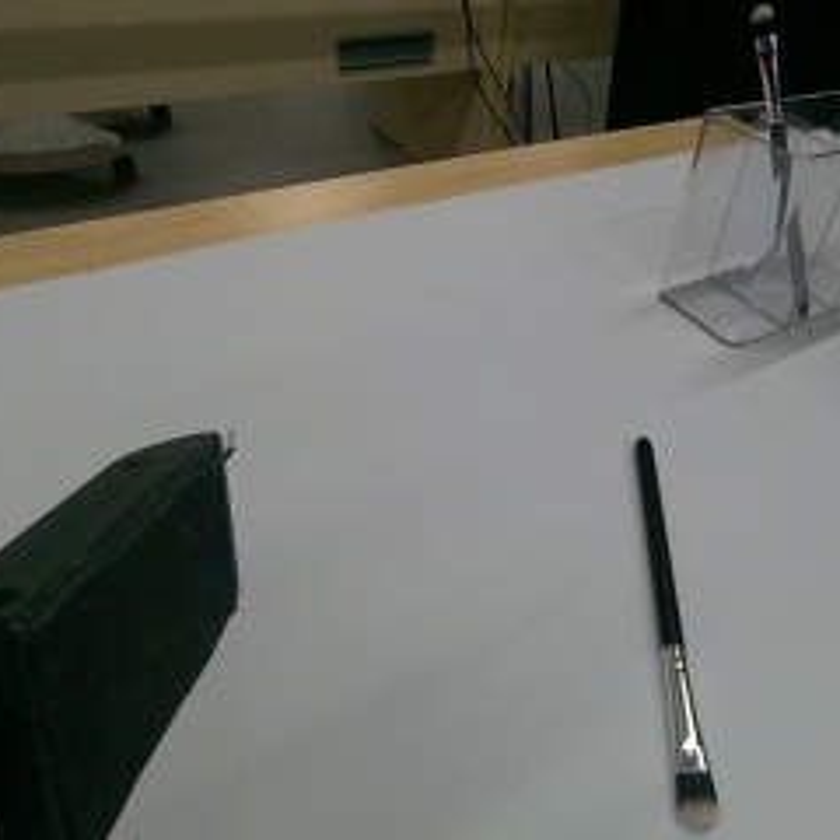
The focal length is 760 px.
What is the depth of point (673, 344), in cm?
38.4
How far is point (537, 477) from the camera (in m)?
0.302
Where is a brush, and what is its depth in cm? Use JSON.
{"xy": [698, 803], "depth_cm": 20.8}
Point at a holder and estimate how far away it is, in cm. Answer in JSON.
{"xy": [806, 190], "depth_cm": 33.7}
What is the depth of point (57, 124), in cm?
169.9
